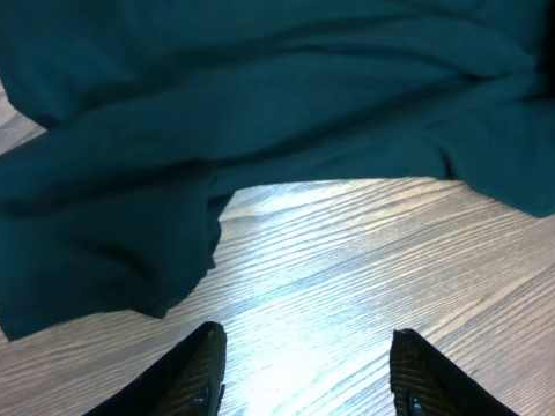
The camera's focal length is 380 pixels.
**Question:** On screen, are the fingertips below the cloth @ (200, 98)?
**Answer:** Yes.

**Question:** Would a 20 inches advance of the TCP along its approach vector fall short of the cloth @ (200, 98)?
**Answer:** No.

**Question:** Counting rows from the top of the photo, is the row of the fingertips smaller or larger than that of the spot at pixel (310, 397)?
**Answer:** Smaller.

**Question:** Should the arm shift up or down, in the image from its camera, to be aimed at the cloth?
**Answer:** up

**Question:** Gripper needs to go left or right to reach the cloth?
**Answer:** left

